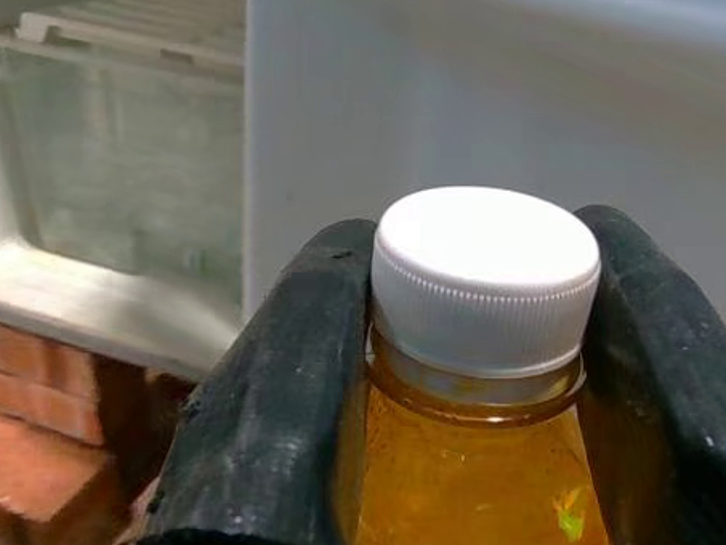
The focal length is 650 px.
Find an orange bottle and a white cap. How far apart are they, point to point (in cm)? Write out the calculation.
Orange bottle: at (478, 513), depth ≈ 8.2 cm
White cap: at (486, 273), depth ≈ 7.0 cm
Difference in the image plane ≈ 3.2 cm
Depth difference = 8.2 − 7.0 = 1.2 cm
Total distance = √(difference in the image plane² + depth difference²) = √(3.2² + 1.2²) = 3.4 cm
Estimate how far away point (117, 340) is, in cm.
58.3
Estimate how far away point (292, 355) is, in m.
0.061
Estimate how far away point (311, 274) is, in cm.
7.5
